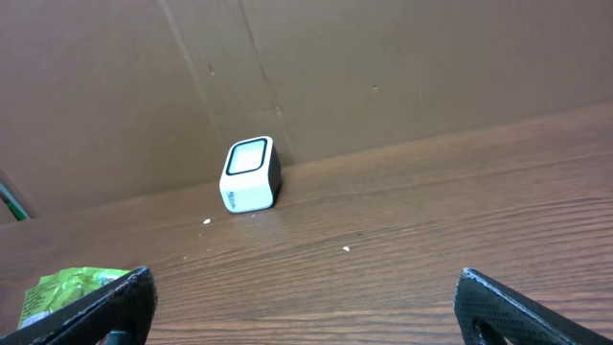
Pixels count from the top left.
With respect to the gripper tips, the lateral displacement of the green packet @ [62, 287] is 0.30 m to the left.
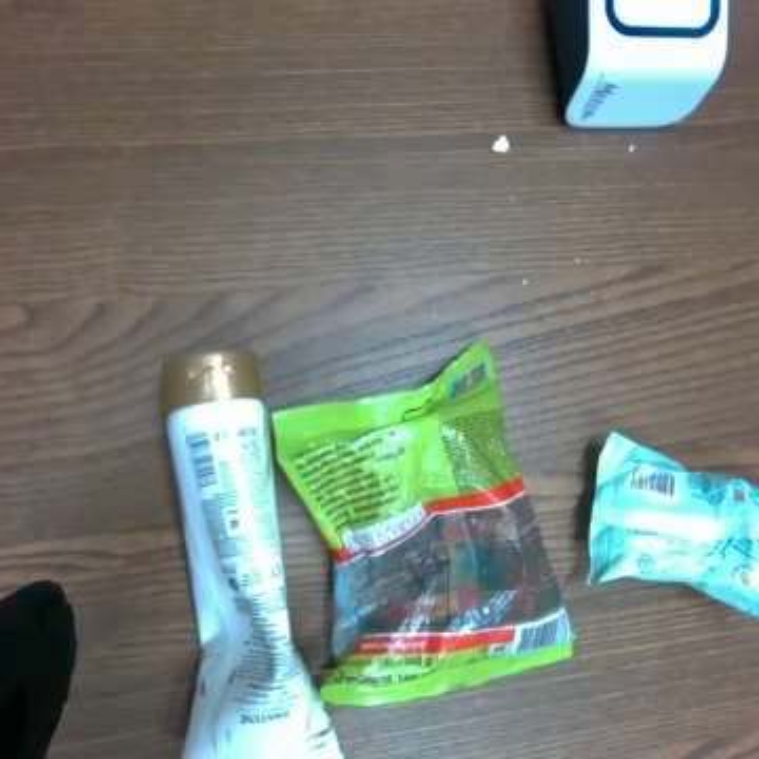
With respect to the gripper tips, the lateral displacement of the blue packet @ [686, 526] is 0.14 m to the right.
